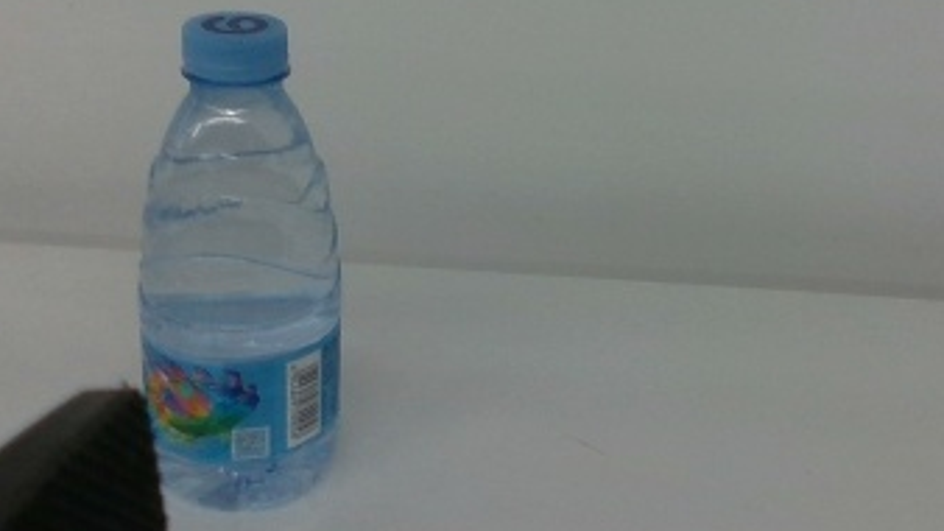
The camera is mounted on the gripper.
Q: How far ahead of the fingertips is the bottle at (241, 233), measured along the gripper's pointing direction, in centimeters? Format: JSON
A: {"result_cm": 28.1}
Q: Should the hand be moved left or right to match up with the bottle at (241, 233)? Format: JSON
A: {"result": "left"}
